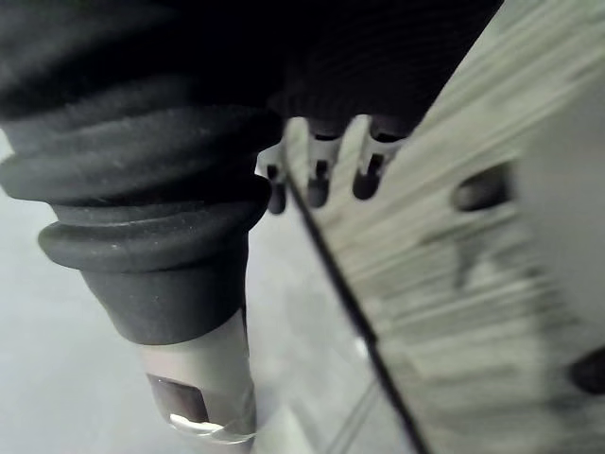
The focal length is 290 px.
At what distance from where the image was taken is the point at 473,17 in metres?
0.06

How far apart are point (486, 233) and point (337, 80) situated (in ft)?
1.77

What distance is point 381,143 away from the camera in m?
0.15

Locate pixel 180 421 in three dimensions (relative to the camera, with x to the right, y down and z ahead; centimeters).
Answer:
(-3.6, 5.8, 9.1)

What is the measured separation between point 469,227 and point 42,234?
0.55 meters

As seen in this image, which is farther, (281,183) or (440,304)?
(440,304)

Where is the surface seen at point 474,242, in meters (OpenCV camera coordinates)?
(0.330, 0.008, 0.530)

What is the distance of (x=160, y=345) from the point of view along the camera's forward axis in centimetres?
7.4

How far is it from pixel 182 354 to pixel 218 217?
4.2 cm

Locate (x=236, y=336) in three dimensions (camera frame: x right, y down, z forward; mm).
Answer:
(-17, 29, 84)

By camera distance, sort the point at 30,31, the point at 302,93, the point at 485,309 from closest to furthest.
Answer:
the point at 30,31 < the point at 302,93 < the point at 485,309

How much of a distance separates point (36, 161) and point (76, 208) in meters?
0.01

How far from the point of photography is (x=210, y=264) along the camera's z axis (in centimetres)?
6.4

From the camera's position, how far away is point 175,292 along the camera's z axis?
6.5 centimetres

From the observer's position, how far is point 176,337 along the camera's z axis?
2.85 inches

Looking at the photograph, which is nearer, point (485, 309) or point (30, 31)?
point (30, 31)

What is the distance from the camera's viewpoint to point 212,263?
64 millimetres

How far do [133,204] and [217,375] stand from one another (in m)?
0.06

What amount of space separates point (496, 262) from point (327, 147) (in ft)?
1.85

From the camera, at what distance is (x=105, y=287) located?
0.208 feet

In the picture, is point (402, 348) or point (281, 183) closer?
point (281, 183)

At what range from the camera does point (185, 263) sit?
0.197 feet

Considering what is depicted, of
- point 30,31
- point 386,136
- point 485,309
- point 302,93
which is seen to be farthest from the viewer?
point 485,309
